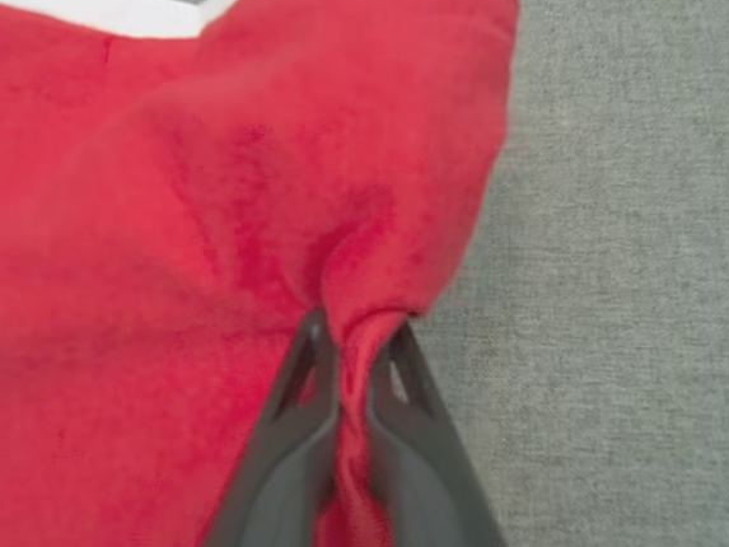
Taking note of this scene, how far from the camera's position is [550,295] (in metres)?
0.155

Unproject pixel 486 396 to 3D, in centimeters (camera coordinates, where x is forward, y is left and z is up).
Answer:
(14.6, -2.8, -2.8)

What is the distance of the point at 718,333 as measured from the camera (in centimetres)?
14.9

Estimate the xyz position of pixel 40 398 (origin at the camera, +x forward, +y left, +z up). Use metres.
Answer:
(0.123, 0.066, -0.026)

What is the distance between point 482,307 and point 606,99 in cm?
7.2

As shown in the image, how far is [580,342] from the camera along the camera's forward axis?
150 mm

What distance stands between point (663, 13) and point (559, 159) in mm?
63

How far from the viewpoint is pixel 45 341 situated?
0.125 metres

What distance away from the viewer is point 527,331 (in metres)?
0.152

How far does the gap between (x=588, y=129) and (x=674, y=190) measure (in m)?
0.027

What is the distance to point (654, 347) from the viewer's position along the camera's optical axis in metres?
0.149

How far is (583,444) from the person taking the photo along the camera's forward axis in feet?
0.463

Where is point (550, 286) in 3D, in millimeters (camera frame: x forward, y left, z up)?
(156, -45, -3)

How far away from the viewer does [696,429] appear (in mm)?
141

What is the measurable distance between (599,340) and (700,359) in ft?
0.072

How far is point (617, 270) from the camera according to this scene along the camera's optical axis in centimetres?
15.7
